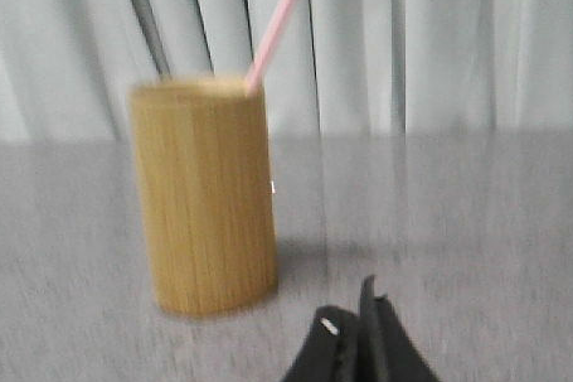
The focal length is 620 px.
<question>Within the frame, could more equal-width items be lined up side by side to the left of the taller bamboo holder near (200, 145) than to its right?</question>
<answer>no</answer>
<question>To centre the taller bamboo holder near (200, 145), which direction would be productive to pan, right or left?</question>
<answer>left</answer>
